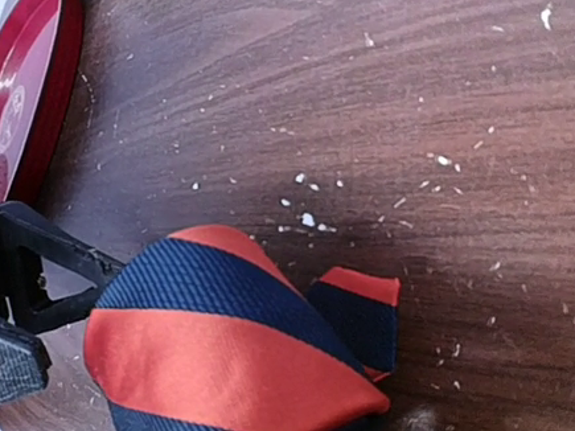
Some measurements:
Q: How far away from the viewer does point column 403, row 138 sit? Report lengths in cm. Return JSON.
A: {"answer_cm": 13.5}
Q: Find the depth of point column 214, row 95. Report lengths in cm. Return JSON.
A: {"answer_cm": 19.3}
Q: How far back from the lens is point column 221, row 164? Report lengths in cm. Return JSON.
A: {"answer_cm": 18.3}
Q: How far off is point column 405, row 317 from whoever took this picture? Report lengths in cm. Return JSON.
A: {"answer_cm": 12.4}
Q: If I'm looking through this camera, how far away is point column 299, row 210? Report lengths in cm. Return JSON.
A: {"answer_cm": 15.4}
Q: Tell me the distance from the viewpoint to point column 202, row 185. Report lengths in cm. Return JSON.
A: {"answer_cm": 18.7}
Q: Judge whether point column 160, row 0 lies more than 40 centimeters away from the camera. Return JSON.
A: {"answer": false}
Q: Between point column 403, row 138 and point column 214, row 95, how far is it? Report lengths in cm. Return JSON.
A: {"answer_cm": 9.4}
